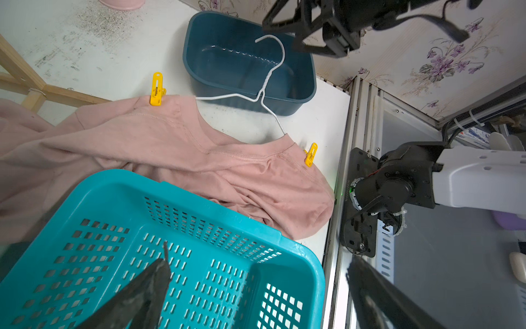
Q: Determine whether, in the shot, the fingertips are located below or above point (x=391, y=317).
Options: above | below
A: above
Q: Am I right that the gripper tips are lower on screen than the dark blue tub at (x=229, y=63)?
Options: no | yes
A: yes
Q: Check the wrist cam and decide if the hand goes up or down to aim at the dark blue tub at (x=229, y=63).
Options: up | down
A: up
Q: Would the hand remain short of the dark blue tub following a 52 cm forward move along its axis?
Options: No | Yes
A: No
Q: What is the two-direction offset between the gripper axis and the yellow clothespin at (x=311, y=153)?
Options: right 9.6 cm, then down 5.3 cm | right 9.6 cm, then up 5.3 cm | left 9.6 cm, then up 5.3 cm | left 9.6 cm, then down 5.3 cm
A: right 9.6 cm, then down 5.3 cm
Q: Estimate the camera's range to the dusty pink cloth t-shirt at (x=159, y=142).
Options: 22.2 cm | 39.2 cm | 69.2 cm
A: 22.2 cm
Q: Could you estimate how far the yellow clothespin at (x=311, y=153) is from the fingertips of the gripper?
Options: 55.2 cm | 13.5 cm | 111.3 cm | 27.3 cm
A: 27.3 cm
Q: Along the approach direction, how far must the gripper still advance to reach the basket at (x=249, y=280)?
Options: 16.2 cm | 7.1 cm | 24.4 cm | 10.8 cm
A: 10.8 cm
